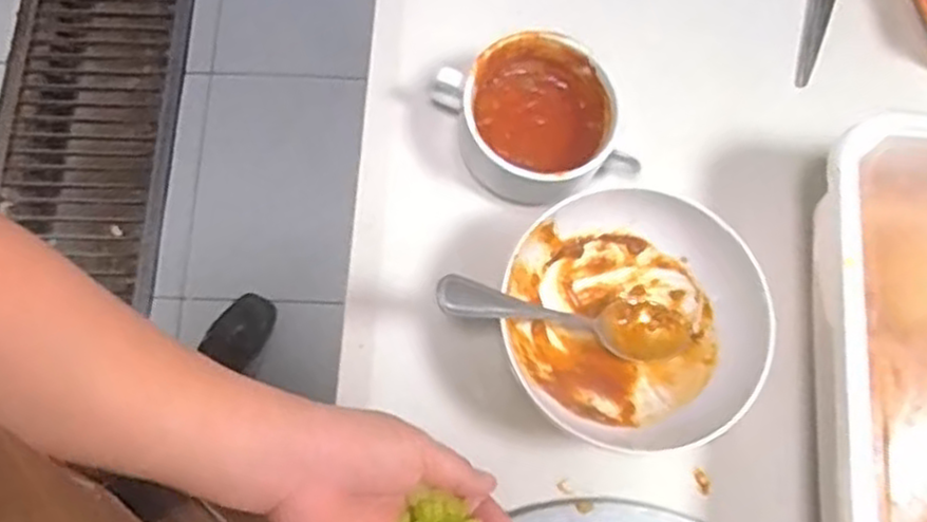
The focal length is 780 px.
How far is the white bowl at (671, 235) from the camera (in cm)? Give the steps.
Edges: (500, 321), (775, 321)
Real span ≈ 17.0 cm
Apparent span = 775 − 500 = 275 px
Distance = focal length × real span / apparent span = 780 × 17.0 / 275 = 48.2 cm
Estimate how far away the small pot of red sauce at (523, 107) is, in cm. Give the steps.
Edges: (460, 146), (615, 91)
Real span ≈ 11.1 cm
Apparent span = √((615 − 460)² + (146 − 91)²) = 164 px
Distance = focal length × real span / apparent span = 780 × 11.1 / 164 = 52.8 cm
